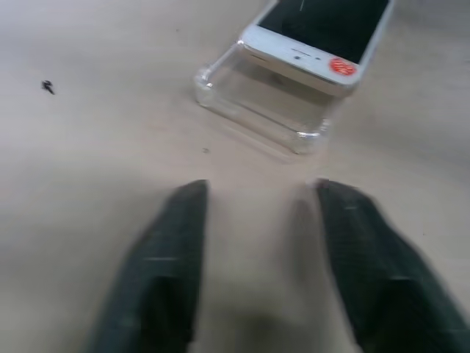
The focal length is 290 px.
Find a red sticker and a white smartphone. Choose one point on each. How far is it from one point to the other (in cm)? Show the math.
Red sticker: at (338, 65), depth ~ 12.0 cm
White smartphone: at (320, 43), depth ~ 12.7 cm
Offset in the image plane ~ 1.4 cm
Depth offset = 12.7 - 12.0 = 0.7 cm
Straight-line distance = sqrt(offset in the image plane**2 + depth offset**2) = sqrt(1.4**2 + 0.7**2) = 1.6 cm
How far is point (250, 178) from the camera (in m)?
0.109
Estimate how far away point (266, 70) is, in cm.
13.9
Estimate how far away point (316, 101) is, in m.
0.131
